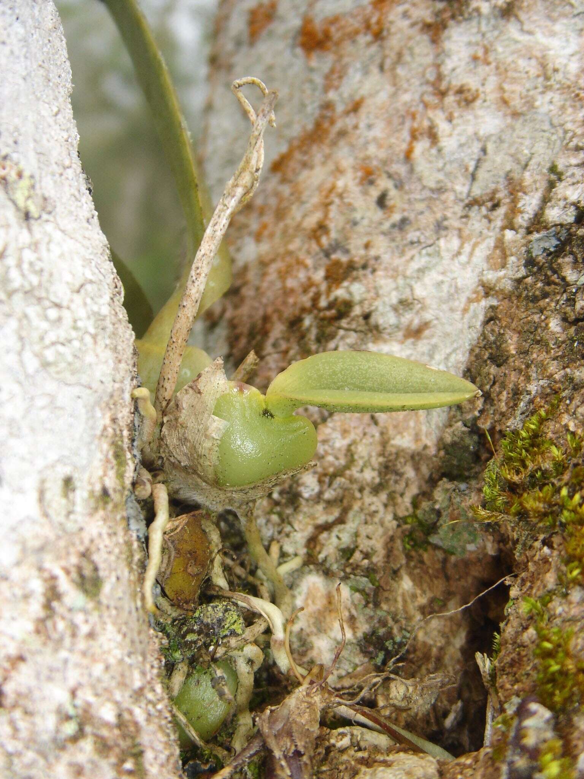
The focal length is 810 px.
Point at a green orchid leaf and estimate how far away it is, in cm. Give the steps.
Pixel: (364, 384)
Edges: (270, 384), (476, 387)
Size in the image = sqrt((476 - 270)**2 + (387 - 384)**2) = 206 px
Actual size ~ 3.0 cm
Distance = focal length * actual size / size in the image = 810 * 3.0 / 206 = 11.8 cm
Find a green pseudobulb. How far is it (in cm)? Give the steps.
Pixel: (258, 439)
Edges: (213, 412), (308, 460)
Size in the image = sqrt((308 - 213)**2 + (460 - 412)**2) = 106 px
Actual size ~ 1.7 cm
Distance = focal length * actual size / size in the image = 810 * 1.7 / 106 = 13.0 cm
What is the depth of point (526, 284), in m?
0.143
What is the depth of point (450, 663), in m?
0.141
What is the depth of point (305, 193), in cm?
17.8
